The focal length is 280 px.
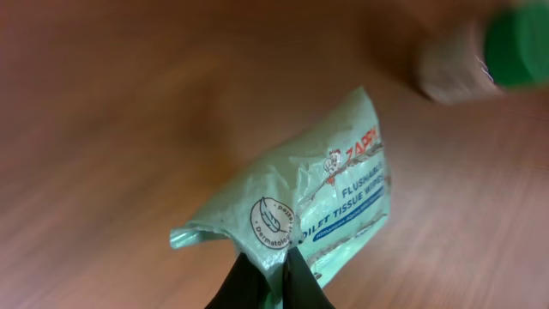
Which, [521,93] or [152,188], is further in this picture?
[521,93]

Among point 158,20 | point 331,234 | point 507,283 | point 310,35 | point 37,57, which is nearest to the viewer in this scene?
point 331,234

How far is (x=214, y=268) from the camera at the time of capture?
0.623 ft

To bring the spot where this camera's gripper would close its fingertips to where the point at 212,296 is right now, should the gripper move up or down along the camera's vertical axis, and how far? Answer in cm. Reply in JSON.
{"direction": "down", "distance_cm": 6.3}

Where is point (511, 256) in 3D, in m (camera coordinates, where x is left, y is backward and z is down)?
(-0.304, -0.349, 0.130)

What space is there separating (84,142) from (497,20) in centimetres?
30.9

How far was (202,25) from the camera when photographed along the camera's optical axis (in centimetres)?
19.1

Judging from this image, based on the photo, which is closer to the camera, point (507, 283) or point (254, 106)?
point (254, 106)

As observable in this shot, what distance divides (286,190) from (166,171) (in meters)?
0.111

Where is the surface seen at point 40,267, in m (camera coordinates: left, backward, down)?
(0.126, -0.150, 0.062)

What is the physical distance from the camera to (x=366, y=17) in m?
0.254

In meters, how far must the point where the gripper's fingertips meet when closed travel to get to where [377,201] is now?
0.059

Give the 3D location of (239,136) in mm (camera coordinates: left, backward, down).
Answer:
(23, -200, -12)

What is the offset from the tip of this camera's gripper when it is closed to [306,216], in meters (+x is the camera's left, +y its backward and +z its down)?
(-0.013, -0.004, -0.012)

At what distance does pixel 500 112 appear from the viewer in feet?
1.131

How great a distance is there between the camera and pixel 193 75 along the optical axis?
18.7cm

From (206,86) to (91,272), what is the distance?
133 millimetres

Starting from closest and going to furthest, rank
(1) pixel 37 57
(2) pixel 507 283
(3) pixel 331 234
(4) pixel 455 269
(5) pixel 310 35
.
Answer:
1. (3) pixel 331 234
2. (1) pixel 37 57
3. (5) pixel 310 35
4. (4) pixel 455 269
5. (2) pixel 507 283

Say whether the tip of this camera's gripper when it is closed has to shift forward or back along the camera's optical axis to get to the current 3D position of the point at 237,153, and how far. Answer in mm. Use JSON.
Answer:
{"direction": "forward", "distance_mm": 104}

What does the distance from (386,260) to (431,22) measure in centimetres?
24.9

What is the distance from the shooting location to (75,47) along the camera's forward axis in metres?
0.159

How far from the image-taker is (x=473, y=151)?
0.319 metres

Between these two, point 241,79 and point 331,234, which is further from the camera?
point 241,79

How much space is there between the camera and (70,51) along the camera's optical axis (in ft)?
0.518

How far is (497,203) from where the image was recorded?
338mm

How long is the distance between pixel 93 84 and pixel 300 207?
145 mm

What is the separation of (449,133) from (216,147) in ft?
0.840
